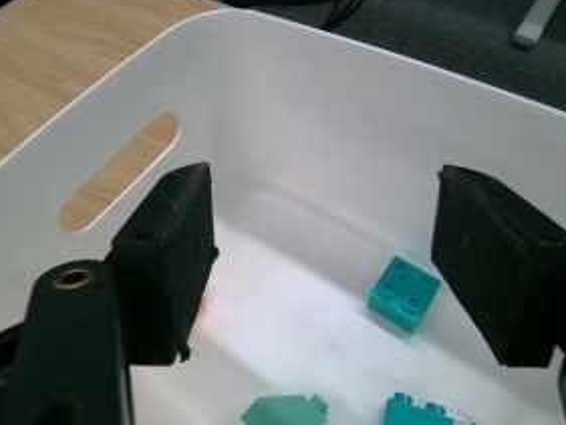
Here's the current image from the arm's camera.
Not the pixel distance, the real one: how far is the white bin at (327,123) from the teal block at (403,291)? Answer in a sentence.
Measured in 3D, the distance from the white bin at (327,123) to the teal block at (403,291) is 4.2 inches.
For the teal block at (403,291), is its width over 2.3 inches?
no
At what distance from the camera does the white bin appear? Answer in a sentence.
From the lens, the white bin is about 9.7 inches away.
